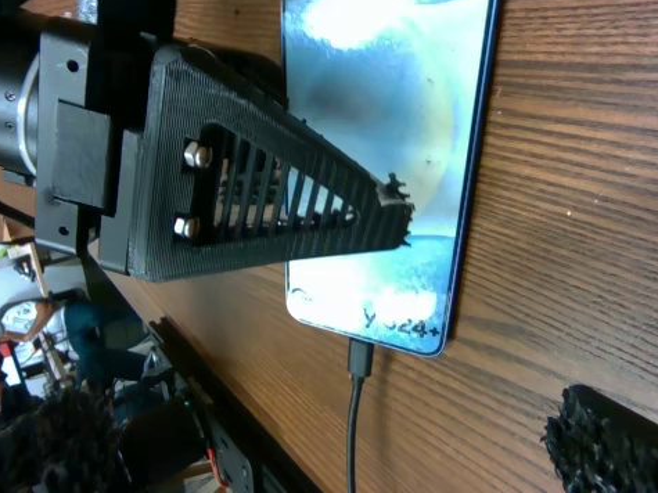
[request] Report the distance the phone lies ahead of the fingertips along the gripper's heading. Report lengths in cm.
[reply] 11.7 cm
[request] Lining up with the phone — what's the left/right and up/down move for the gripper? Report lengths in cm.
[reply] 1.7 cm to the right, 6.4 cm up
